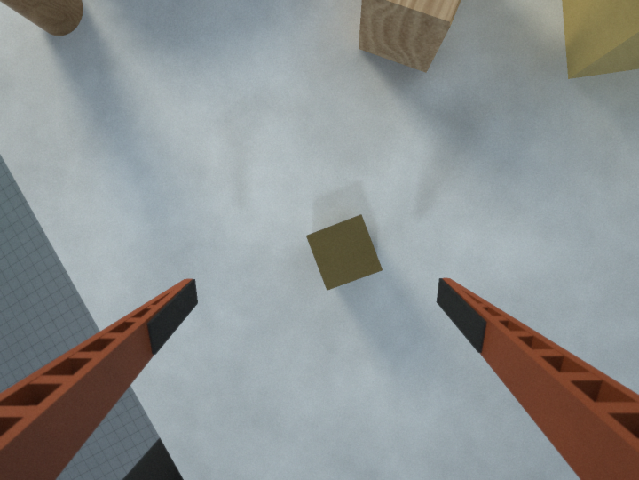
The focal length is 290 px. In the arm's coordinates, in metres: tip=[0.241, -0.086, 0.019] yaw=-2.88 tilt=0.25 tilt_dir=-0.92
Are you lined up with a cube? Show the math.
Cube: pixel (344, 252)
Where the gripper would land: (322, 279)
Gap right in the image ≈ 0.012 m
Gap up in the image ≈ 0.014 m
Image right, in the arm's axes = (cos(yaw), sin(yaw)) = (cos(-2.88), sin(-2.88)) = (-0.966, -0.259)
Image up, in the arm's axes = (-sin(yaw), cos(yaw)) = (0.259, -0.966)
Move = gap right × image right + gap up × image up = 0.012 × (-0.966, -0.259) + 0.014 × (0.259, -0.966) = (-0.008, -0.017) m
Target = tip + move = (0.241, -0.086) + (-0.008, -0.017) = (0.233, -0.103) m
Distance to move = √((-0.008)² + (-0.017)²) = 0.019 m
Lined up (within 0.02 m)? 0.019 < 0.02, so yes
